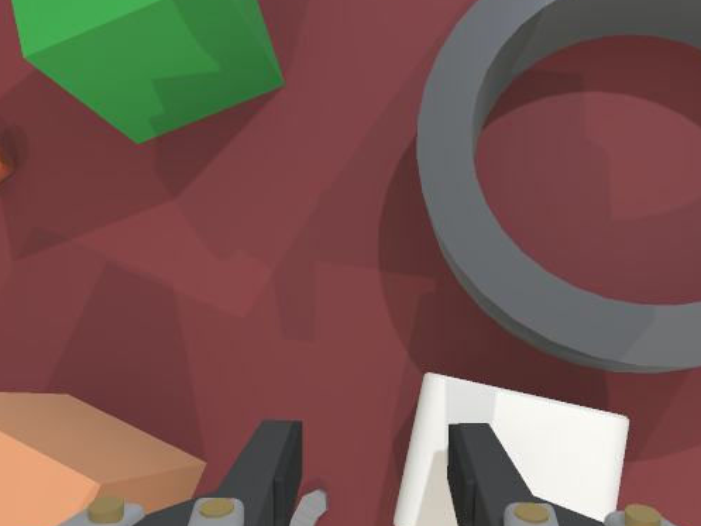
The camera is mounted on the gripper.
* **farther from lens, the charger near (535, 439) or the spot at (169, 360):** The spot at (169, 360).
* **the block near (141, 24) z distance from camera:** 14.2 cm.
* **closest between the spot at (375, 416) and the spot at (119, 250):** The spot at (375, 416).
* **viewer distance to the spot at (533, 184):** 15.8 cm.
